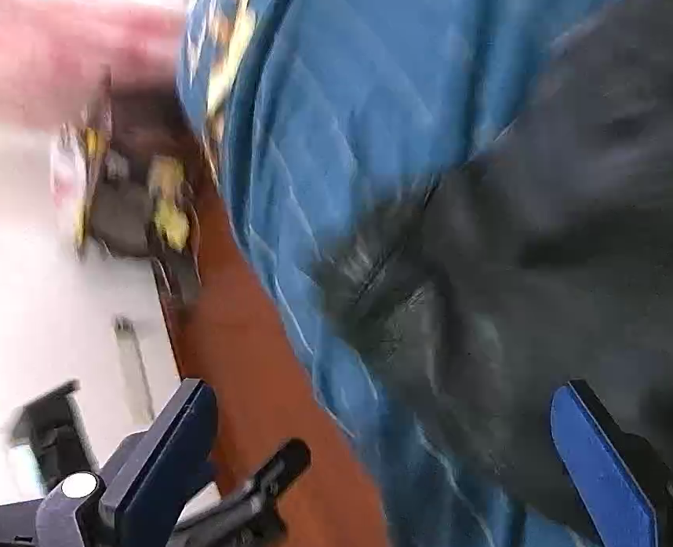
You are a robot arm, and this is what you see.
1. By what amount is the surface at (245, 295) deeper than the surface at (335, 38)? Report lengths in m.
1.27
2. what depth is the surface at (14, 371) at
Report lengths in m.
1.41
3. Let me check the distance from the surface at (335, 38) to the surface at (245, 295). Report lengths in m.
1.34
